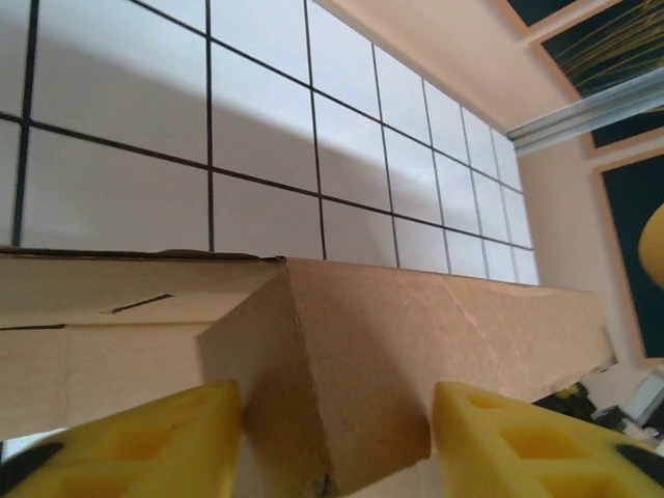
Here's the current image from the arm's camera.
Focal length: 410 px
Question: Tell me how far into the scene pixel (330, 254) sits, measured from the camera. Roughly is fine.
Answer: 0.33m

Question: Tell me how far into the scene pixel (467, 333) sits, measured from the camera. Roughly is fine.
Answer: 0.13m

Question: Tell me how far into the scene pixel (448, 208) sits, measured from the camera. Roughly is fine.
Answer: 0.50m

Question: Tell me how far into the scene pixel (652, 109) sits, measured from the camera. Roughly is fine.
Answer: 0.64m

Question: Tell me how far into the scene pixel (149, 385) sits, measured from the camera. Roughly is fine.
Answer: 0.22m

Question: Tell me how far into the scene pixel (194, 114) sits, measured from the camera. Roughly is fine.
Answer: 0.27m

